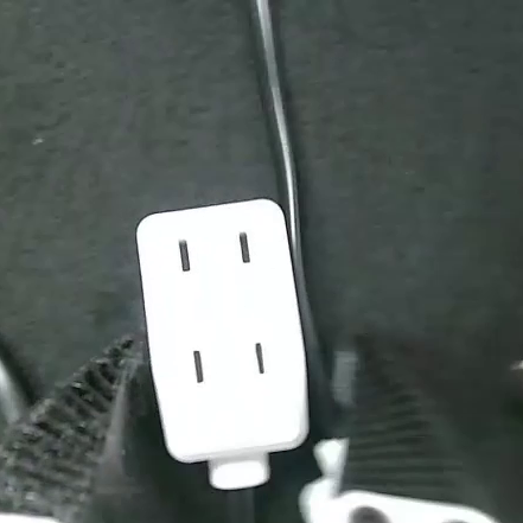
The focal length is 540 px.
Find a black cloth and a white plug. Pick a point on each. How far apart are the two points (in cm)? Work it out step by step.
Black cloth: at (11, 133), depth ≈ 13.0 cm
White plug: at (224, 332), depth ≈ 10.6 cm
Offset across the image ≈ 6.8 cm
Depth offset = 13.0 - 10.6 = 2.4 cm
Distance = √(offset across the image² + depth offset²) = √(6.8² + 2.4²) = 7.2 cm
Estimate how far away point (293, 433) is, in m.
0.101
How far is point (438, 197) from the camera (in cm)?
12.2
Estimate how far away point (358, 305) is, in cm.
12.0
